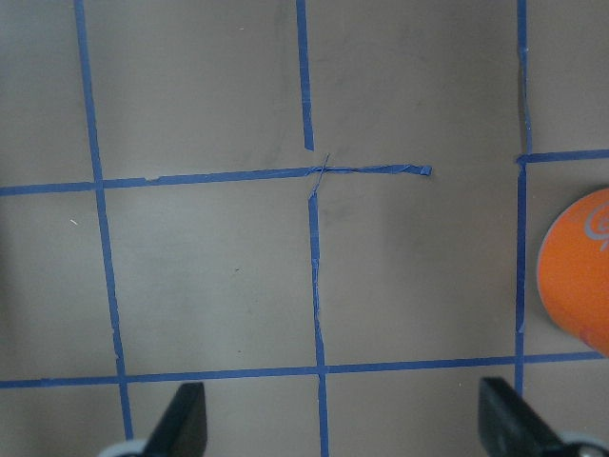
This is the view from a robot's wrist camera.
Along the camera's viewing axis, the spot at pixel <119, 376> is 21.3 inches out.
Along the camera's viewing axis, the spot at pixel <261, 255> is 20.3 inches out.
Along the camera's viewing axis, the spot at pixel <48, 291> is 20.8 inches out.
